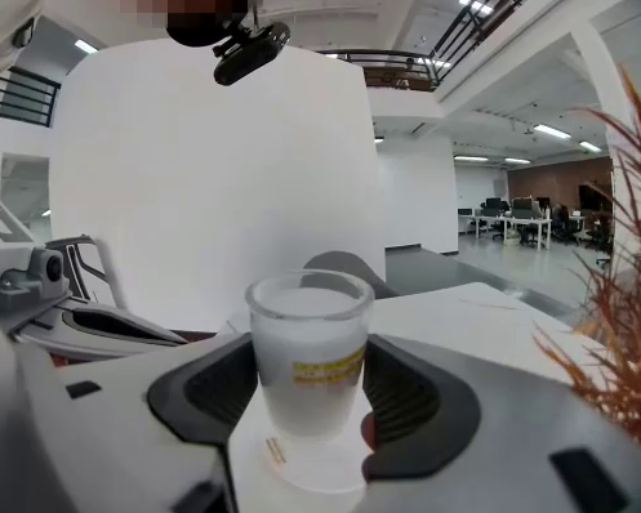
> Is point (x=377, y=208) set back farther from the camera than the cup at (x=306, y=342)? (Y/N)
Y.
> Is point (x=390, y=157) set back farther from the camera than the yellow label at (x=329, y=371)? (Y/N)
Y.
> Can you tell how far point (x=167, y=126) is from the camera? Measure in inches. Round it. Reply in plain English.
Measured from the camera, point (x=167, y=126) is 40 in away.
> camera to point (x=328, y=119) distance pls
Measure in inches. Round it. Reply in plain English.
From where the picture was taken, point (x=328, y=119) is about 43 in away.
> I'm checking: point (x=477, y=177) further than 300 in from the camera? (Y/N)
N.
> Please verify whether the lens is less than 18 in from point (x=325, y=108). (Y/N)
N.
